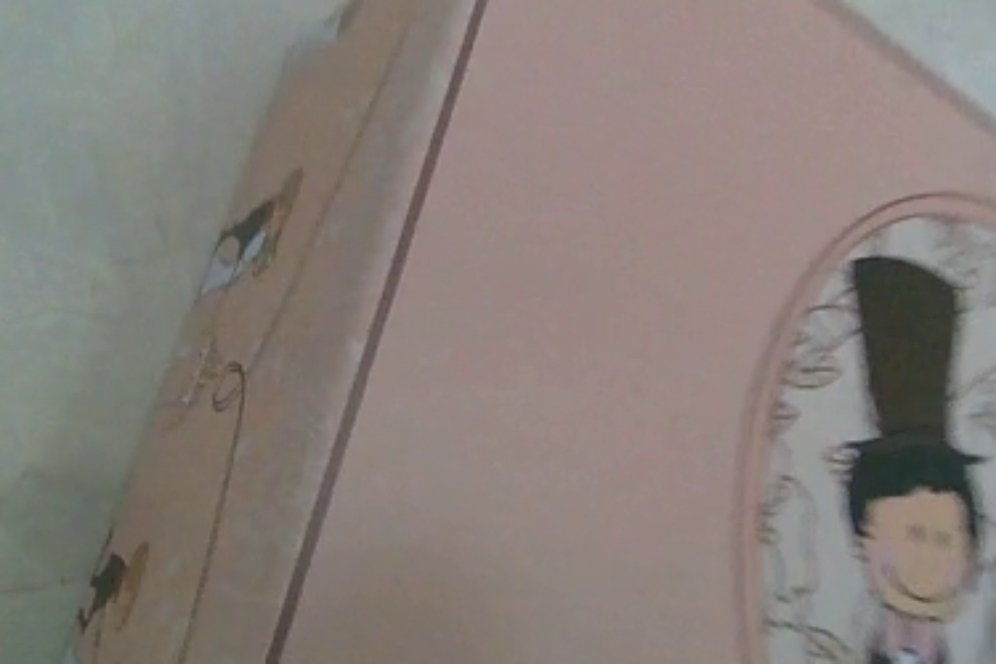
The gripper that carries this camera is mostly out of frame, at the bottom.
Is the pink tin @ (x=657, y=389) located at the right of the gripper, in this picture?
Yep.
What is the depth value of the pink tin @ (x=657, y=389)?
13.7 cm.
